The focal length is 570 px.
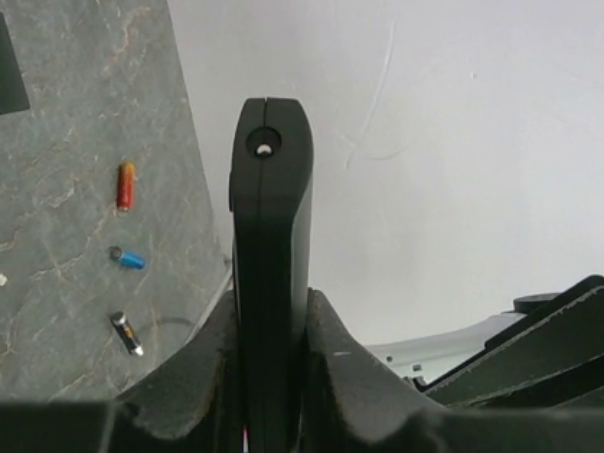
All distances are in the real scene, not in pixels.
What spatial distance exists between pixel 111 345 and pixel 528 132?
0.60 metres

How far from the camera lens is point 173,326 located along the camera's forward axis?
534mm

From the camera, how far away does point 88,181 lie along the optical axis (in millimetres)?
407

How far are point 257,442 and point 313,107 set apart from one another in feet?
2.19

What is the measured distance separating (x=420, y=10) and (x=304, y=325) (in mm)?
691

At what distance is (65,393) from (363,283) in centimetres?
54.3

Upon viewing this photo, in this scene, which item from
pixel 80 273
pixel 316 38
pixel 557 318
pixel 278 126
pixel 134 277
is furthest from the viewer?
pixel 316 38

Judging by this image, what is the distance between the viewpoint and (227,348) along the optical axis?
104 mm

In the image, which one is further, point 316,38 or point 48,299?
point 316,38

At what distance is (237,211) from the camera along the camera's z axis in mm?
85

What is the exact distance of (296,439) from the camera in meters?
0.13

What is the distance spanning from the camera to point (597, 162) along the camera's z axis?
30.09 inches

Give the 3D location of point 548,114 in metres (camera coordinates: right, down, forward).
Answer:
(0.323, -0.147, 0.751)

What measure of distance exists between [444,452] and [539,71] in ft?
2.60

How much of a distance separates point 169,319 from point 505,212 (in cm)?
49.3

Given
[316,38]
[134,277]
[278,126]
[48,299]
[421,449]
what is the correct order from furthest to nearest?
[316,38]
[134,277]
[48,299]
[278,126]
[421,449]

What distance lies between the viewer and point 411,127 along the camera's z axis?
0.76m

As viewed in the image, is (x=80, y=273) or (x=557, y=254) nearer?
(x=80, y=273)

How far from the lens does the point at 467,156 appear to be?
2.525 feet

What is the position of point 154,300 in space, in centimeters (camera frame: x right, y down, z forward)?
(-13.1, 6.6, 49.7)

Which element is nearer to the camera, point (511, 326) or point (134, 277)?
point (511, 326)

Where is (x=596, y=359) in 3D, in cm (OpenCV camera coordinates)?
(9.5, 4.3, 18.4)

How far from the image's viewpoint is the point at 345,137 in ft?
2.52
